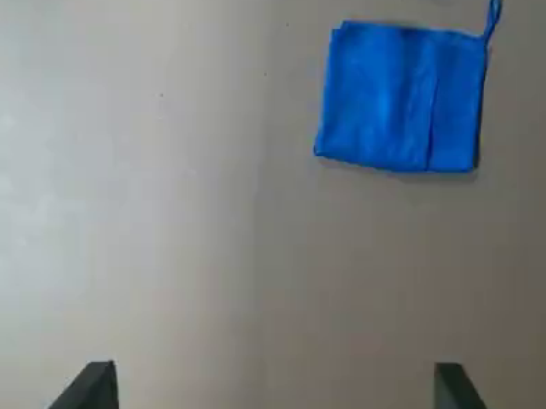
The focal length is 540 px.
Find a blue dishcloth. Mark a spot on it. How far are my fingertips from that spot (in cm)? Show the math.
Where the fingertips would meet: at (279, 368), depth ≈ 15.6 cm
Blue dishcloth: at (404, 87), depth ≈ 56.9 cm
Ahead = object depth - fingertip depth = 56.9 - 15.6 = 41.3 cm
Right of the fingertips ≈ 11.0 cm
Down from the fingertips ≈ -15.3 cm
Total distance = sqrt(ahead^2 + right^2 + down^2) = sqrt(41.3^2 + 11.0^2 + (-15.3)^2) = 45.4 cm
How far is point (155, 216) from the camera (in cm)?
60.3
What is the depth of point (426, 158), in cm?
57.7
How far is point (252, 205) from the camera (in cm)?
59.8
